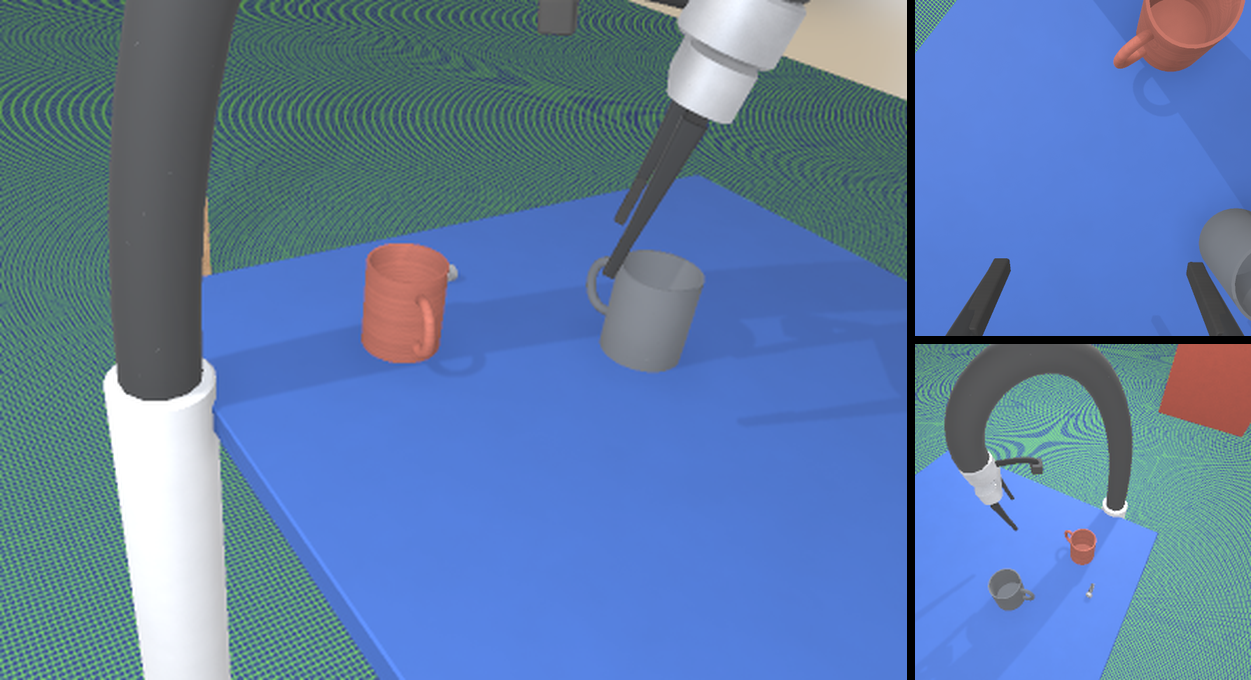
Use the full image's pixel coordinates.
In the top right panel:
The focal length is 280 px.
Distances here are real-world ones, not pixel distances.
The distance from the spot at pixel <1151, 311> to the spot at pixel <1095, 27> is 13.3 inches.
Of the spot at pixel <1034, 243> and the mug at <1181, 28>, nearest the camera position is the mug at <1181, 28>.
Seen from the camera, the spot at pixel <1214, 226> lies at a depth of 11.9 inches.
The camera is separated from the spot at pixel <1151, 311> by 13.5 inches.
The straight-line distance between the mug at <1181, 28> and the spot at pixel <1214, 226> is 8.6 inches.
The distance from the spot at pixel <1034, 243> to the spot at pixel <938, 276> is 5.1 inches.
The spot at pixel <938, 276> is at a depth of 14.4 inches.
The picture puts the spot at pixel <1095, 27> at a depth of 12.2 inches.
